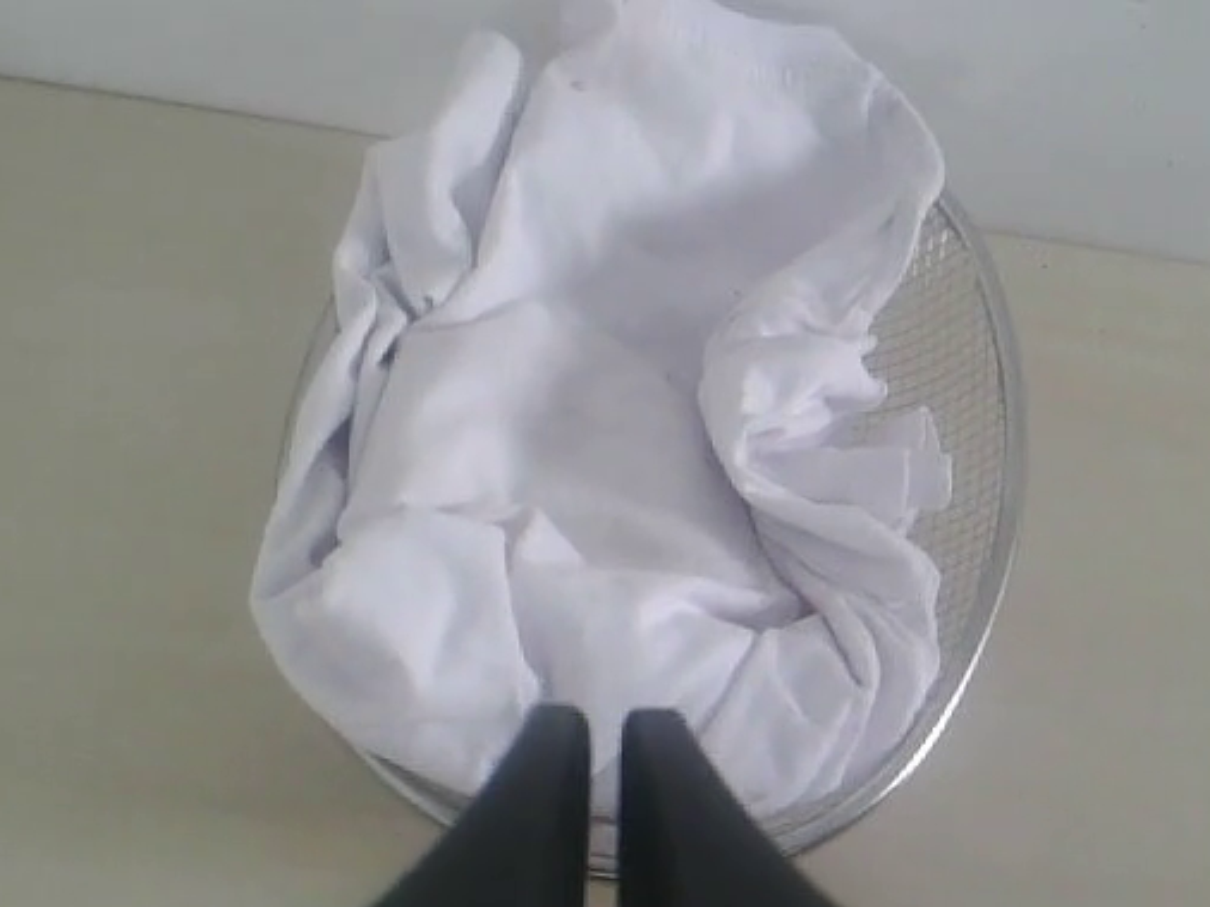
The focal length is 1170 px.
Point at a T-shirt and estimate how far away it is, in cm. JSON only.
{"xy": [608, 458], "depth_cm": 35.0}
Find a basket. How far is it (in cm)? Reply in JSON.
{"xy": [976, 458], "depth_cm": 38.8}
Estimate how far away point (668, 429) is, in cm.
36.8
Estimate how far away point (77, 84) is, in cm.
49.6
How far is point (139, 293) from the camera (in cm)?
44.0
